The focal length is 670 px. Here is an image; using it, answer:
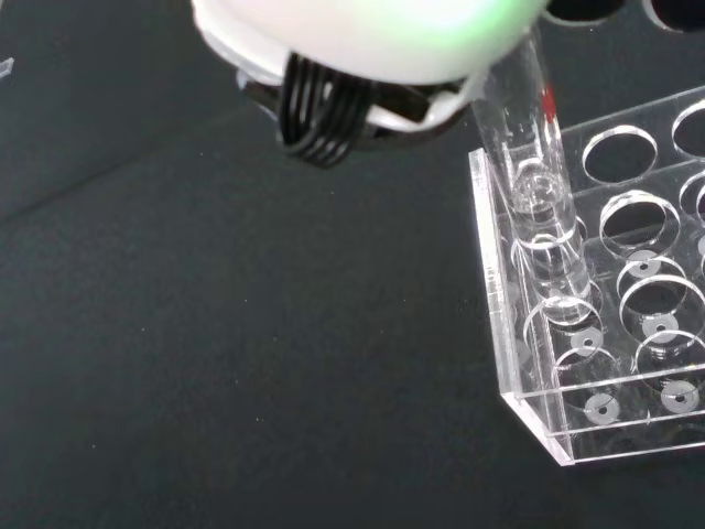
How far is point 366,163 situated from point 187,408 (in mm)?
147

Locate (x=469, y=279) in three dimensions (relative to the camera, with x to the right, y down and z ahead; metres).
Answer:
(0.048, 0.006, 0.281)

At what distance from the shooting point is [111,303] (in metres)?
0.38

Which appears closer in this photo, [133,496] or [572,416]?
[572,416]

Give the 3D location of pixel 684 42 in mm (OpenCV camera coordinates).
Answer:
(138, -94, 285)

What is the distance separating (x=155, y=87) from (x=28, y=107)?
0.445 feet

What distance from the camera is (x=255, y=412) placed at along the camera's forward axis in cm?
29.9

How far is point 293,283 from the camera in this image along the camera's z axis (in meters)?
0.32

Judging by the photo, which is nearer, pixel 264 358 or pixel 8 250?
pixel 264 358

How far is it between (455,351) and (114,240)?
9.06 inches

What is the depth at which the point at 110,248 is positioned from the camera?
39.8 cm

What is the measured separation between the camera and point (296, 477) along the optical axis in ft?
0.90

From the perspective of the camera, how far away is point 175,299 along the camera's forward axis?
0.35 m

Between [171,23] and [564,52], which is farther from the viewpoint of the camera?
[171,23]

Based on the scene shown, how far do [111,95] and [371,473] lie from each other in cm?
34.1

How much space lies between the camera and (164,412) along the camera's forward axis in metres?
0.32

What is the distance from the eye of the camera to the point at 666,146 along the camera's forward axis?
204mm

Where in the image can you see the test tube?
(531, 132)
